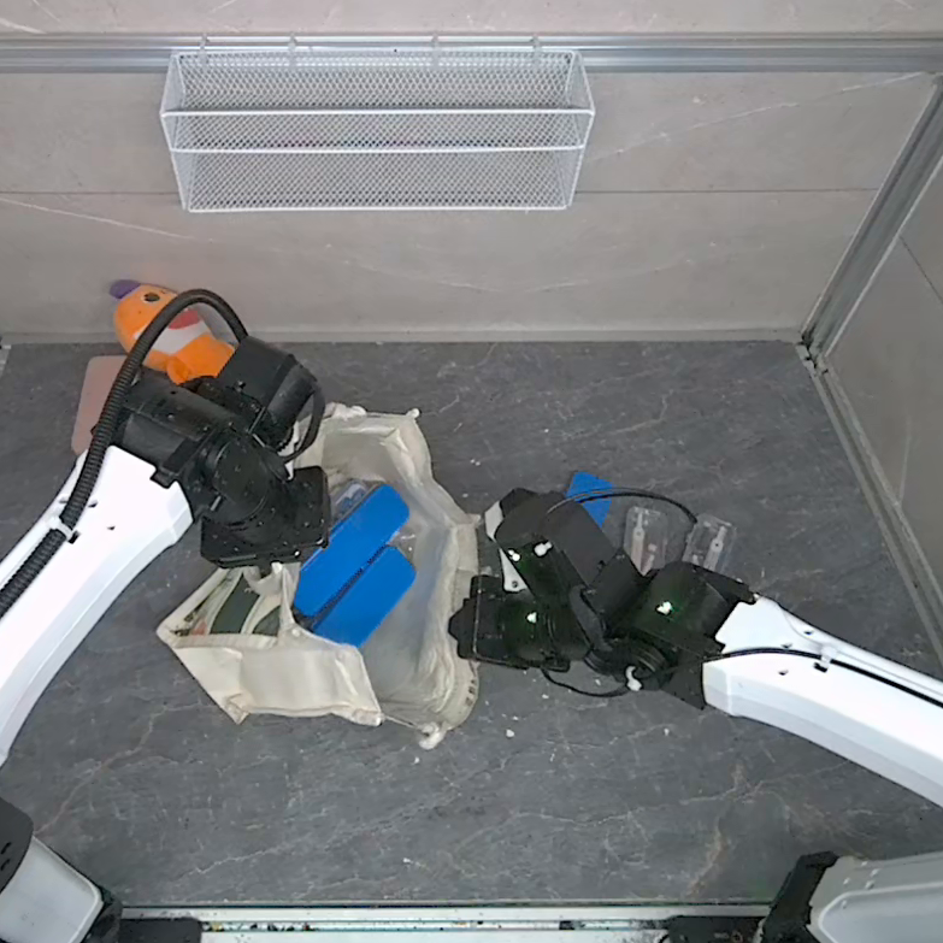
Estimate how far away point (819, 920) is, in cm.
62.8
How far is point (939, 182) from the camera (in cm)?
104.0
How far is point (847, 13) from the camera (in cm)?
91.8
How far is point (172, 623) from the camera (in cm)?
89.2
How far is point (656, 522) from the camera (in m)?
1.03
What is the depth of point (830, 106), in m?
1.00
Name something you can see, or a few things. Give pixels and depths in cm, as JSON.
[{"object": "white wire mesh basket", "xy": [240, 146], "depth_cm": 95.4}]
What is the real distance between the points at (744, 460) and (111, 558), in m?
0.88
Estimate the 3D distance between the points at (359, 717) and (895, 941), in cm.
39.6
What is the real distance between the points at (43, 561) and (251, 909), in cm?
48.7
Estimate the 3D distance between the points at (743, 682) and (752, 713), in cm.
2.8
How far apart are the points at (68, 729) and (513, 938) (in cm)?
47.0
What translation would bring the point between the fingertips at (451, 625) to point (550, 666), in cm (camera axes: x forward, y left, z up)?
-7.5, -7.5, -1.6
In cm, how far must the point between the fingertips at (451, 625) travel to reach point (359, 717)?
12.6
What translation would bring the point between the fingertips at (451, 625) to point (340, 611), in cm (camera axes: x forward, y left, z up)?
10.1, 10.4, -0.9
